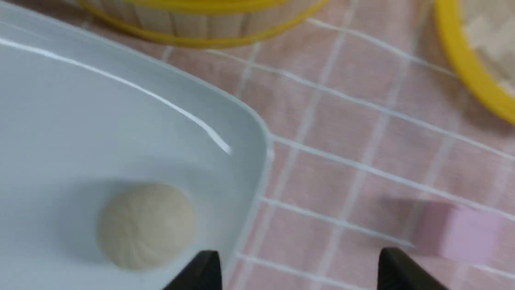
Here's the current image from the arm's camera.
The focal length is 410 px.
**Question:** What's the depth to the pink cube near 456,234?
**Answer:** 9.5 inches

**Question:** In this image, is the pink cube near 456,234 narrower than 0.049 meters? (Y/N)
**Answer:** Y

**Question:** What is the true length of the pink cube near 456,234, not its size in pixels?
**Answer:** 1.8 inches

